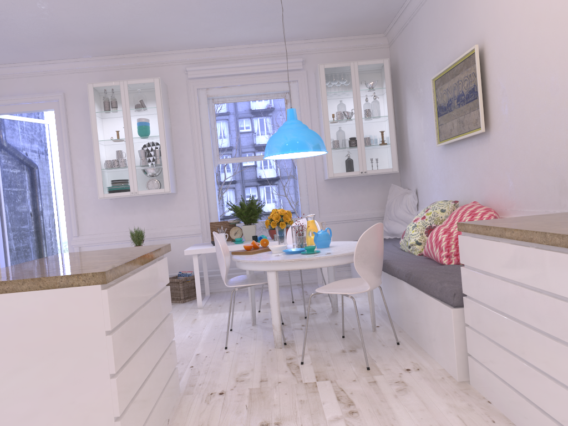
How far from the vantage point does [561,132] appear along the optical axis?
273 cm

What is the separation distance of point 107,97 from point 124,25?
92cm

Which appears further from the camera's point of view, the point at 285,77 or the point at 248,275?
the point at 285,77

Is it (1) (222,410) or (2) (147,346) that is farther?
(1) (222,410)

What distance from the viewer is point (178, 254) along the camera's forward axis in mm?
5999

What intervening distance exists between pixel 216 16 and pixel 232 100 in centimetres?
131

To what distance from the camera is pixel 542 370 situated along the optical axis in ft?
6.12

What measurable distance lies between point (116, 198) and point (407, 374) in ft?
13.8

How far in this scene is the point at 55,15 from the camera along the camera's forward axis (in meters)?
4.55

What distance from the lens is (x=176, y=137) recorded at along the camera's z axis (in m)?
5.97

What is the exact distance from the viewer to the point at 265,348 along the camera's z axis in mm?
3487

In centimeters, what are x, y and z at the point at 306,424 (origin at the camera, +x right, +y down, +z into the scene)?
(10, 97, 227)

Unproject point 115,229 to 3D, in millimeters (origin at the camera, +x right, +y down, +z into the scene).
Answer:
(-2049, 205, 5967)

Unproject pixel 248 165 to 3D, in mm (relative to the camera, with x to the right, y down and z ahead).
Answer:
(-668, -910, 9330)

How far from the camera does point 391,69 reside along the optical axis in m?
6.01

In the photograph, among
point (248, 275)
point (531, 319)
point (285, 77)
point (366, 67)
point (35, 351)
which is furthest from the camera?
point (285, 77)

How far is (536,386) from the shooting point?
6.18 feet

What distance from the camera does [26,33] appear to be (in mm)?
4931

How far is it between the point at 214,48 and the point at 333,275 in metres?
3.21

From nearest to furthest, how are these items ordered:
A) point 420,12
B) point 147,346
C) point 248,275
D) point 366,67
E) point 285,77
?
point 147,346
point 248,275
point 420,12
point 366,67
point 285,77

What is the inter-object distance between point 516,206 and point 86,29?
4315mm

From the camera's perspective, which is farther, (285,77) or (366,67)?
(285,77)

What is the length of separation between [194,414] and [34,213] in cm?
512
